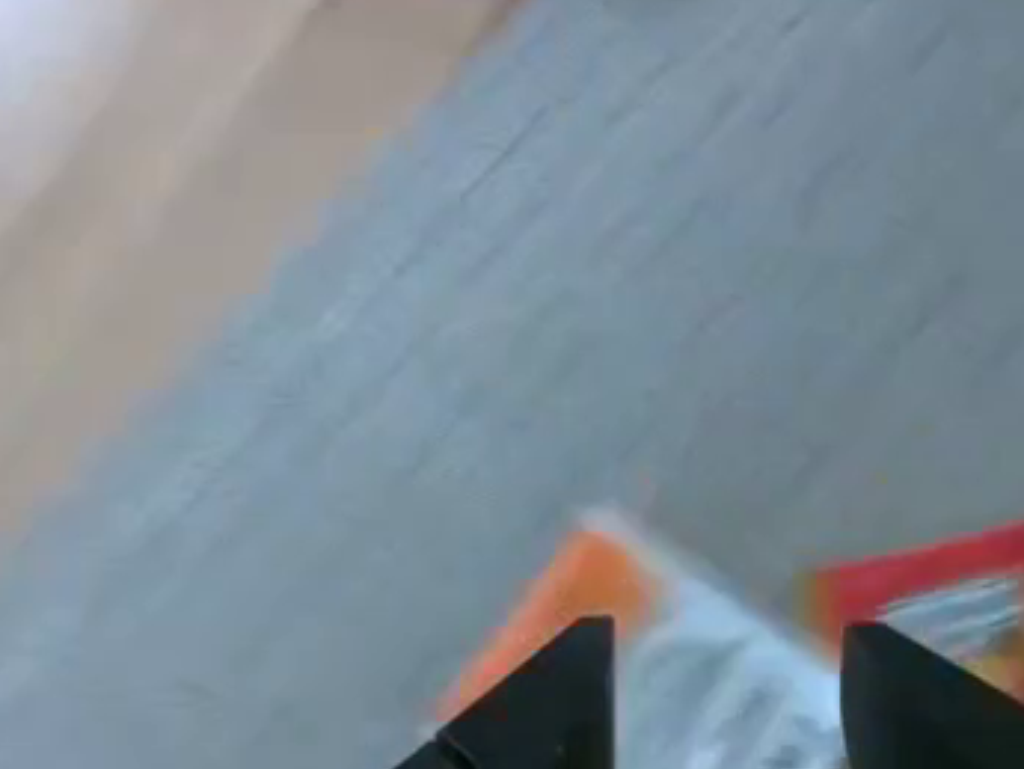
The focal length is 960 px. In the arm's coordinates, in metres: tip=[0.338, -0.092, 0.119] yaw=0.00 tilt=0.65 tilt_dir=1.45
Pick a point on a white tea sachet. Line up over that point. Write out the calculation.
White tea sachet: at (710, 746)
Spot straight below the gripper: (659, 735)
Offset right in the image ≈ 0.012 m
Offset up in the image ≈ -0.003 m
Image right, in the arm's axes = (cos(yaw), sin(yaw)) = (cos(0.00), sin(0.00)) = (1.000, 0.000)
Image up, in the arm's axes = (-sin(yaw), cos(yaw)) = (0.000, 1.000)
Move = offset right × image right + offset up × image up = 0.012 × (1.000, 0.000) + (-0.003) × (0.000, 1.000) = (0.012, -0.003) m
Goal = tip + move = (0.338, -0.092) + (0.012, -0.003) = (0.350, -0.095) m
Distance to move = √(0.012² + (-0.003)²) = 0.012 m
Lined up before the move (within 0.02 m)? 0.012 < 0.02, so yes
